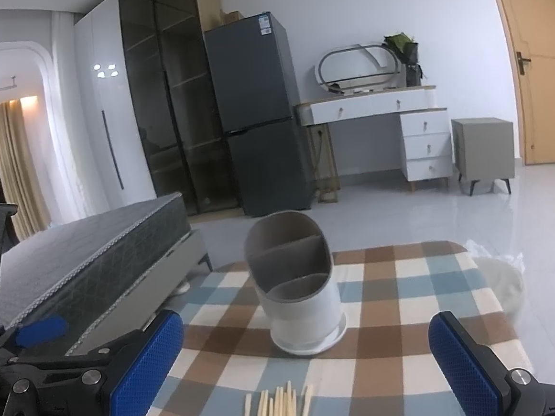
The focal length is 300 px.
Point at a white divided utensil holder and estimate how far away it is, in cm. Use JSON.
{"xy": [288, 254], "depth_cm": 39.4}
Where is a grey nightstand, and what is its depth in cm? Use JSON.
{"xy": [484, 150], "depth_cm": 154.4}
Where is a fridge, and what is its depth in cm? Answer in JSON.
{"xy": [248, 51], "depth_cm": 164.0}
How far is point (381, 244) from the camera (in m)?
1.393
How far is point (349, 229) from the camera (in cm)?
162.8
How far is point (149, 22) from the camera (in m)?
1.677
